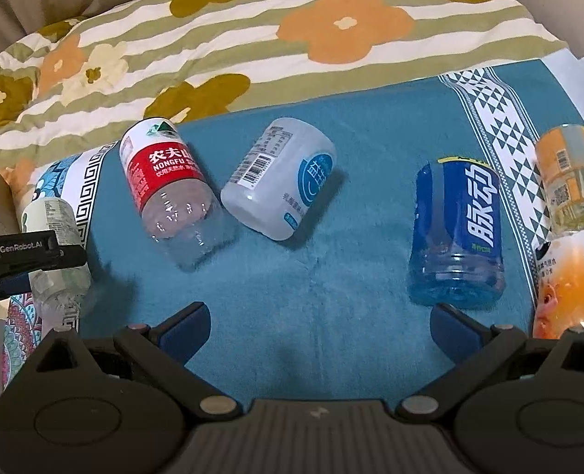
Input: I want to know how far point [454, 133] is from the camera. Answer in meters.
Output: 0.275 m
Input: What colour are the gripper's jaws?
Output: Black.
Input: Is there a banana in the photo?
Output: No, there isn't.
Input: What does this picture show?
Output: Several drink cans lie on a patterned cloth, with the dark jaws of a gripper along the bottom edge.
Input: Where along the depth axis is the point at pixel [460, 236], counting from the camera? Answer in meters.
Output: 0.181 m
